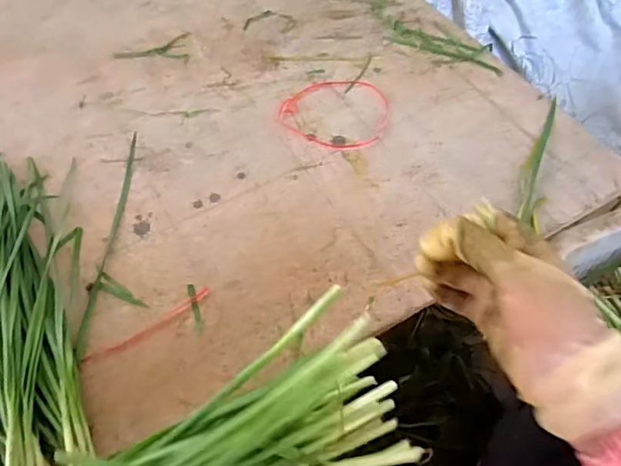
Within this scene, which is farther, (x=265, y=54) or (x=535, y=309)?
(x=265, y=54)

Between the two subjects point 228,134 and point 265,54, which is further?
point 265,54

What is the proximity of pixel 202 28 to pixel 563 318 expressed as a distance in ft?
2.079

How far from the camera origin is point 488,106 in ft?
2.056

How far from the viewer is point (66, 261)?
0.529m

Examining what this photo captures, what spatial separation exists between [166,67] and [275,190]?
0.848 ft

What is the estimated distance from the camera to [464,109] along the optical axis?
2.055 feet

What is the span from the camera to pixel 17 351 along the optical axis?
0.437 meters

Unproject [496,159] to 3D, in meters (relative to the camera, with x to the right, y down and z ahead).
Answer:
(0.205, -0.081, 0.583)

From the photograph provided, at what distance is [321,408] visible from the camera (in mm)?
311

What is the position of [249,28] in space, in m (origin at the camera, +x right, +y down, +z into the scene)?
(-0.085, -0.283, 0.729)

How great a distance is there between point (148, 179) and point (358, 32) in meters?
0.347

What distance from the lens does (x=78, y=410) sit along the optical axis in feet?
1.395

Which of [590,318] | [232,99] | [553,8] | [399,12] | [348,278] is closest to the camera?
[590,318]

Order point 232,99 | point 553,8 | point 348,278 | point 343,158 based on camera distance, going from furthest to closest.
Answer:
point 553,8
point 232,99
point 343,158
point 348,278

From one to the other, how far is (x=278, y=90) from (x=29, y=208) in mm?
317

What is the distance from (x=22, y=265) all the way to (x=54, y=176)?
0.132 metres

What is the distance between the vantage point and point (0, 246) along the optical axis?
0.508 meters

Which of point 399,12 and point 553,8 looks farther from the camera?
point 553,8

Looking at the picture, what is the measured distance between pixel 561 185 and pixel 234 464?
0.445 meters

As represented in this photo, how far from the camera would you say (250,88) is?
0.670m

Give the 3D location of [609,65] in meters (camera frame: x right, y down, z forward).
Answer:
(0.548, -0.307, 0.969)

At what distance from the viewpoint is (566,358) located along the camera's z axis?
271 mm
